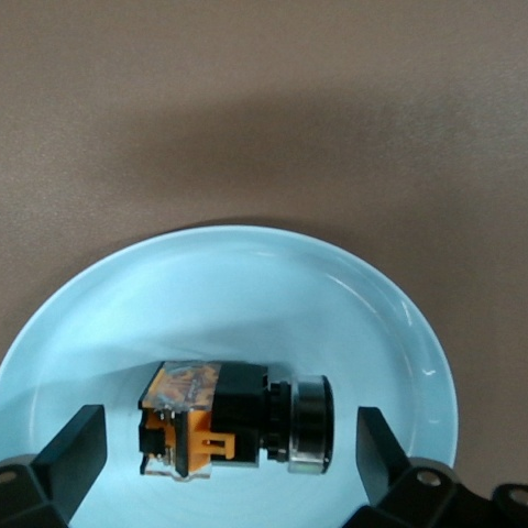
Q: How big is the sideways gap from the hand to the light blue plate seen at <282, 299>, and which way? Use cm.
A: right 2.0 cm
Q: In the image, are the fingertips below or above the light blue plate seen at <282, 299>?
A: below
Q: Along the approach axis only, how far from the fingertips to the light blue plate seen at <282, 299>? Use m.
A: 0.007 m
